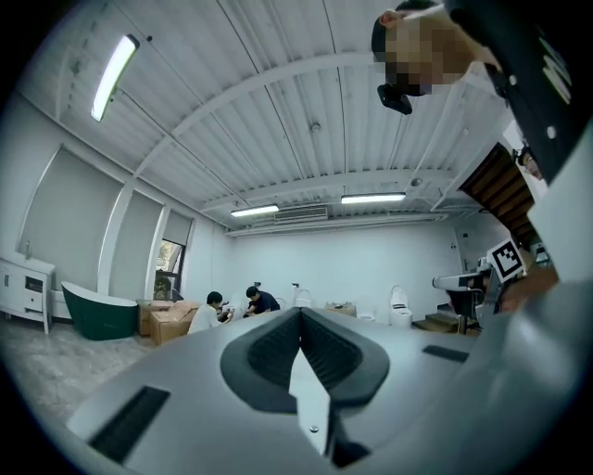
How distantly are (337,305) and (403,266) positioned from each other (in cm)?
188.2

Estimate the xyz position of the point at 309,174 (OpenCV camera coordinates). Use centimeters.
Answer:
(21.0, -108.8, 228.1)

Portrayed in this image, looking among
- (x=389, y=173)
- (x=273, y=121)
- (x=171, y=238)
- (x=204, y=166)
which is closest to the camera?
(x=273, y=121)

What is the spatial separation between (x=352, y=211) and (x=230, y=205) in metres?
3.099

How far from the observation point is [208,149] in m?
1.692

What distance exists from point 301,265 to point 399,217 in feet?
8.808

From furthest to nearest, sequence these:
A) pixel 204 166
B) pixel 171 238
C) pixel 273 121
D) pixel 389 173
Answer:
pixel 171 238
pixel 389 173
pixel 204 166
pixel 273 121

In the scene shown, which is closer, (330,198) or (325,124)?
(325,124)

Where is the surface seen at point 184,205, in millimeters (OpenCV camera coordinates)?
(-2797, -815, 2912)

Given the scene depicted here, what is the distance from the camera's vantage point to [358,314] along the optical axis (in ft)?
8.863

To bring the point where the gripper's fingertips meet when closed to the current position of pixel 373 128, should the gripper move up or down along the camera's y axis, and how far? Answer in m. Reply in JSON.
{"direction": "up", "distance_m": 1.439}

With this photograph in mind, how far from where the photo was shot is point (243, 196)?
106.72 inches

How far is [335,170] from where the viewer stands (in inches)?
84.63

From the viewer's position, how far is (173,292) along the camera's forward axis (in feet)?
7.225

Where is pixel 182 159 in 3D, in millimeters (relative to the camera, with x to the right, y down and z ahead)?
(-1885, -1311, 1759)

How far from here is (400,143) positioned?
4.849 feet

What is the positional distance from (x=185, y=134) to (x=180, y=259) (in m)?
2.918

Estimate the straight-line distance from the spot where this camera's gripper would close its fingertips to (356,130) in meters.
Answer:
2.074

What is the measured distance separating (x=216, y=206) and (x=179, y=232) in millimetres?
1225

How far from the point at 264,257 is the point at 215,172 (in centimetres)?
259.9

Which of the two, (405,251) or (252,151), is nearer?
(252,151)

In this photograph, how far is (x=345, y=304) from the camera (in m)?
2.846

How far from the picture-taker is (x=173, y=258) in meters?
2.959

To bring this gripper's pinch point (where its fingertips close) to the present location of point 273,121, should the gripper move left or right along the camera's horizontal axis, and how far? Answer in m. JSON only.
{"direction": "left", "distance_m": 0.282}

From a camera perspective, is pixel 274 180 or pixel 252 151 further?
pixel 274 180

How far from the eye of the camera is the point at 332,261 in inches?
135.30

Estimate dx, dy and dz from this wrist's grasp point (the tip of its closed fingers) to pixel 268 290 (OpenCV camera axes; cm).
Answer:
(-80.1, 141.5, 360.1)
